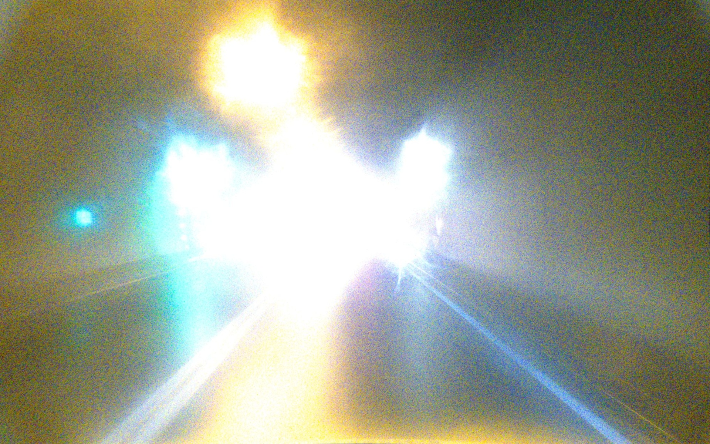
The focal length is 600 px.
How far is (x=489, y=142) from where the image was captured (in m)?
14.9

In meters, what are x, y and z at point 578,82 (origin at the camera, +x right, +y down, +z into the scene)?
(3.34, -1.98, 9.14)

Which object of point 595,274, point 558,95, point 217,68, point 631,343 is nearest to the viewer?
point 631,343

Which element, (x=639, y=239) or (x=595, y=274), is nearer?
(x=639, y=239)

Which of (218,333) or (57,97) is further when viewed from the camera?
(57,97)

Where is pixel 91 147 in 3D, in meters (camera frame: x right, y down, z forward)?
(-6.97, -1.73, 15.43)

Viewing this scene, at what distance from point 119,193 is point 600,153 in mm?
13857

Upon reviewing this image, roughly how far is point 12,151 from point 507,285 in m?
10.3

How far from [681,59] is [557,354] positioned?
3330 millimetres

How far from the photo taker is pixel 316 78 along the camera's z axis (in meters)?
15.9

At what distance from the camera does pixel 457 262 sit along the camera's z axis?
18.7 m

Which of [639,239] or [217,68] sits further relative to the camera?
[217,68]

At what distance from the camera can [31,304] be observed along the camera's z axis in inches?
392

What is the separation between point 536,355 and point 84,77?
38.6 feet

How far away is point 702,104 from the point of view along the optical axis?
245 inches

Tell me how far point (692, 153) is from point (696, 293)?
1440 millimetres

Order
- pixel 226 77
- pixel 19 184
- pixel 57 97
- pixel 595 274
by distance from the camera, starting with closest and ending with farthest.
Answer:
pixel 595 274, pixel 19 184, pixel 57 97, pixel 226 77

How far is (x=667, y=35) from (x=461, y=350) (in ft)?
13.6

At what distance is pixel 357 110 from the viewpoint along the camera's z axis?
20.9m

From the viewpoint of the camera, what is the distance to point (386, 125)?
2386 centimetres

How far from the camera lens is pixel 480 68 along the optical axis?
44.7 ft

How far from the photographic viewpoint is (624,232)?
314 inches

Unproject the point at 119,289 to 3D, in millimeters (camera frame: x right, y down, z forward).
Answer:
(-5290, 1493, 13125)
